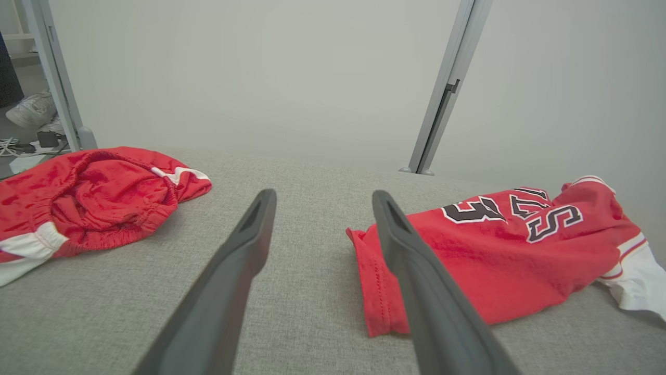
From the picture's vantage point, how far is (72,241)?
21.2 cm

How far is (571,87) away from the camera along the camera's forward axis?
637mm

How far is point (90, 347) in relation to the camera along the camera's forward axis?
0.535ft

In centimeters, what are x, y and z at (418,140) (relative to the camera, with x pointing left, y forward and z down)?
(-25.0, 73.2, -11.4)

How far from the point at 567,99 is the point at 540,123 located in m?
0.08

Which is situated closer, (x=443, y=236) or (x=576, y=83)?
(x=443, y=236)

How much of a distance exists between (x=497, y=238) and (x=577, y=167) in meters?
0.76

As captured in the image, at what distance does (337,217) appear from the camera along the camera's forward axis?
0.31m

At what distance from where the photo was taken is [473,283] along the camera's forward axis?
0.21m

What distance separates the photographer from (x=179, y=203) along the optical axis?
299 mm

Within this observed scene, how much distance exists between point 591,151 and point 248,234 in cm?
103.0

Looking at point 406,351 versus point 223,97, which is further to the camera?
point 223,97

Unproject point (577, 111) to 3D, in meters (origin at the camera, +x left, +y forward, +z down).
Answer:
(-0.675, 0.666, -0.189)

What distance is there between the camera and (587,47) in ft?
1.93

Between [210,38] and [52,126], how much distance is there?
39.78 inches

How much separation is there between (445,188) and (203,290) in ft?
1.39

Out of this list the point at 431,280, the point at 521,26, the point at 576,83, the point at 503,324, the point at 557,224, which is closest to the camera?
the point at 431,280

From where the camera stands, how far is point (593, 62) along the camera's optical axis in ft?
1.98

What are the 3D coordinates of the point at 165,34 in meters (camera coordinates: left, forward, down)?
(0.408, 0.609, -0.361)

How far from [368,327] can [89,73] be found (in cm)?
92.3

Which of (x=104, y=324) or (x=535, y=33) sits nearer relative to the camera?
(x=104, y=324)

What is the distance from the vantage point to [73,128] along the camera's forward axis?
736mm

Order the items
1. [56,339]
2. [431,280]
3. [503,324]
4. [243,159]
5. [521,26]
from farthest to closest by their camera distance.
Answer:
[521,26]
[243,159]
[503,324]
[56,339]
[431,280]
